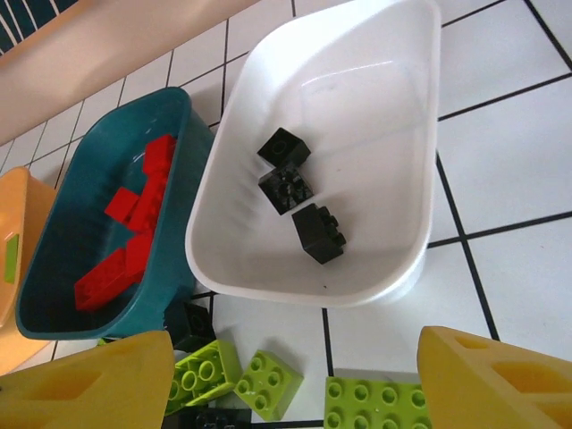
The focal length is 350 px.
Operator: Which way is the white tray seen at (402,107) from the fingertips, left or right, and how far?
[A] right 0.093 m
[B] left 0.093 m
Robot: A
Operator: Compute the up-down displacement of the white tray seen at (402,107) from the gripper's pointing axis in the end effector's frame.
[A] up 0.025 m
[B] down 0.025 m
Robot: A
Operator: I'm aiming for the teal tray seen at (57,206): left or right from here?
[A] left
[B] right
Robot: A
Operator: What's the camera's distance to the teal tray seen at (57,206)?
[A] 0.356 m
[B] 0.197 m
[C] 0.643 m
Robot: A
